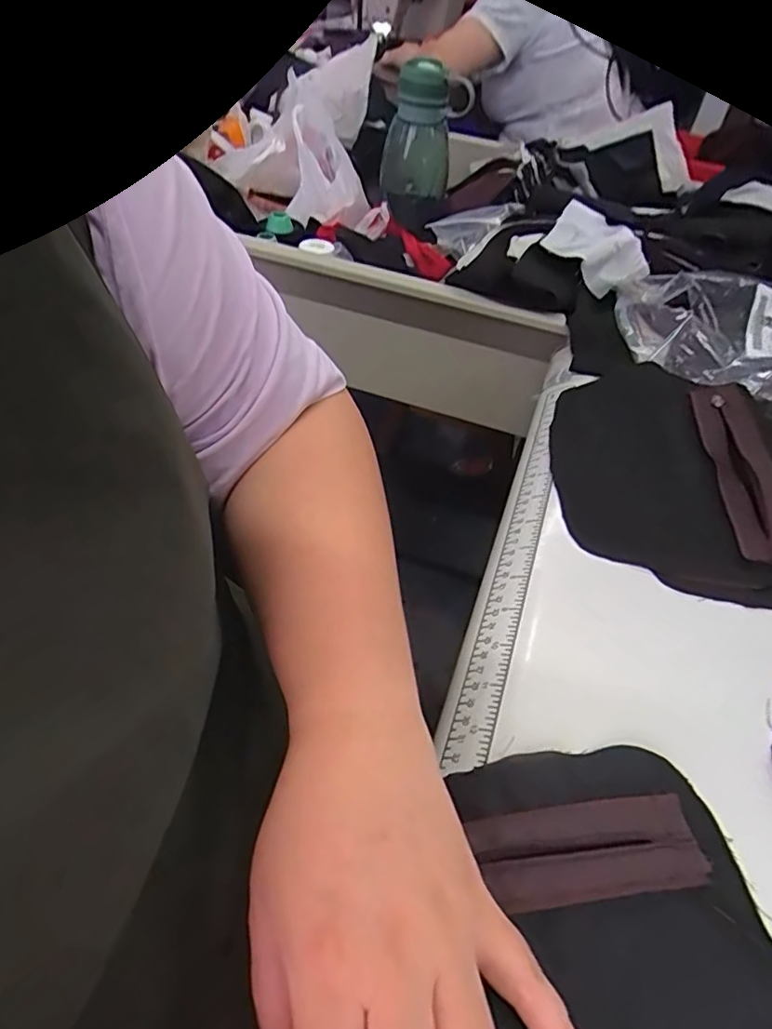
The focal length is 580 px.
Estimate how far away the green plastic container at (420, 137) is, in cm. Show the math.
Opposite edges: (418, 57), (413, 201)
Real span ≈ 18.7 cm
Apparent span = √((418 − 413)² + (201 − 57)²) = 144 px
Distance from the camera = focal length × real span ÷ apparent span = 580 × 18.7 ÷ 144 = 75.3 cm
